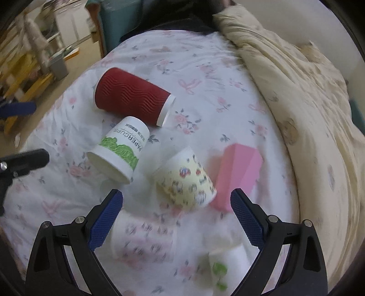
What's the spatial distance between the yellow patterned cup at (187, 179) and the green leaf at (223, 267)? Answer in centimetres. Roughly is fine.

Around 13 cm.

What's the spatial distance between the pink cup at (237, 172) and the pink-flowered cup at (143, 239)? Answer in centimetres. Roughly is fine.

Around 14 cm.

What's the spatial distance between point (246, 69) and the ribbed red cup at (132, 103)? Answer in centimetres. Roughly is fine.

Around 39 cm.

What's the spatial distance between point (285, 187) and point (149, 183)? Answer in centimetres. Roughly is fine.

Around 26 cm.

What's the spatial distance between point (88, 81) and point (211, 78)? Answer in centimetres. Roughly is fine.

Around 30 cm.

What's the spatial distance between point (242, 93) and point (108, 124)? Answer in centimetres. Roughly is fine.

Around 32 cm.

